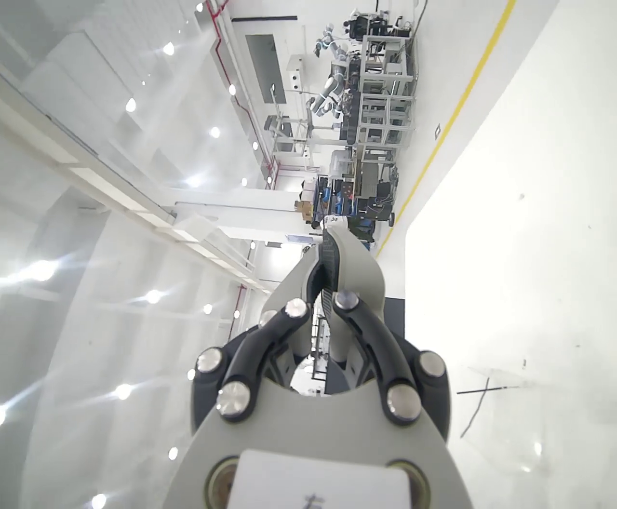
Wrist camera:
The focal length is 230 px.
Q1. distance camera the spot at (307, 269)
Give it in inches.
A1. roughly 4 in

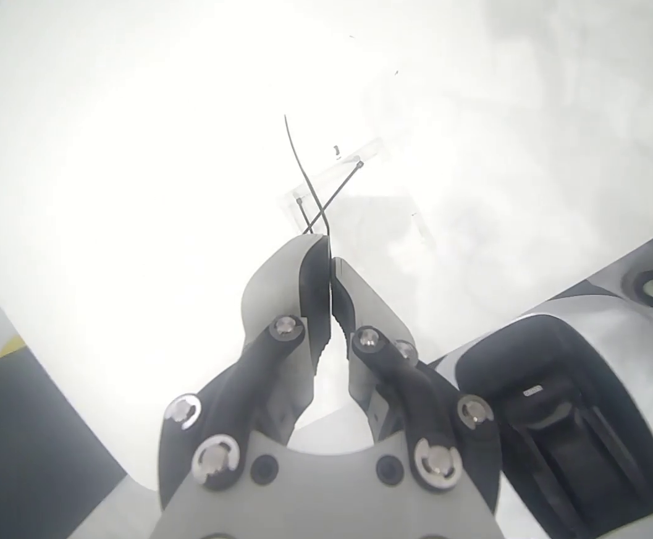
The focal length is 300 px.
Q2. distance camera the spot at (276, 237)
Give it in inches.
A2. roughly 11 in

